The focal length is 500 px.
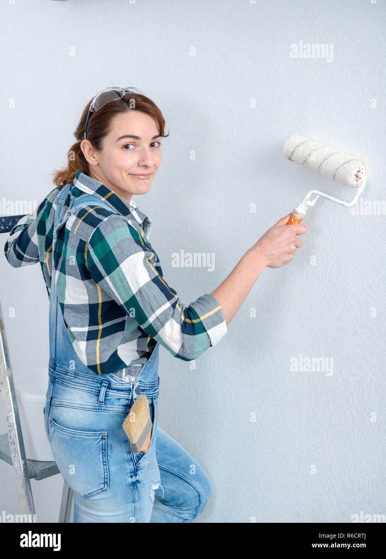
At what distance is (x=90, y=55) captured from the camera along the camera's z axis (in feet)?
4.06

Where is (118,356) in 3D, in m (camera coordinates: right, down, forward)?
(-0.13, 0.13, 0.85)

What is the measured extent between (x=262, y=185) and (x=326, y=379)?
43cm

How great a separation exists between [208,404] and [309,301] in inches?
15.0

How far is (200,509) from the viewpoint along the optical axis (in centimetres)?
113

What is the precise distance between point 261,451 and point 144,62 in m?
0.95

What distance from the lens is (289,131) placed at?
1015mm

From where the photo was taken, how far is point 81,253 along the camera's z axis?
2.61 ft

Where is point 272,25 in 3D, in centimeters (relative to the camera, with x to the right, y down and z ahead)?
(16, -51, 100)

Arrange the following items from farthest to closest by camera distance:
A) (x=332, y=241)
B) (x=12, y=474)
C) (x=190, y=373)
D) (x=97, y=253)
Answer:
(x=12, y=474)
(x=190, y=373)
(x=332, y=241)
(x=97, y=253)

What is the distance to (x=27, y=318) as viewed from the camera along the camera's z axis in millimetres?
1471

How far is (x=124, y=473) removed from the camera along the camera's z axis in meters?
0.85

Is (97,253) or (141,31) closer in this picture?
(97,253)

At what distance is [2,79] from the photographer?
52.7 inches

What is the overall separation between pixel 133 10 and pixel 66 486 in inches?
44.6

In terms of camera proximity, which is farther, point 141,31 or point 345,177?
point 141,31

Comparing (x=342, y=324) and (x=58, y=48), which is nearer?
(x=342, y=324)

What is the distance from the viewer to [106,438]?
2.79ft

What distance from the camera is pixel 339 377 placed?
1.04m

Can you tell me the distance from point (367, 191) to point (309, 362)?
370 millimetres

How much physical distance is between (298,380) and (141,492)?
0.41 meters

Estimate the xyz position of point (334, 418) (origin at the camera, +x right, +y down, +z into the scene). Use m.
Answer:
(0.30, 0.29, 1.05)

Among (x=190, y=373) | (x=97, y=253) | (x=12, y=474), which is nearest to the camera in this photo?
(x=97, y=253)
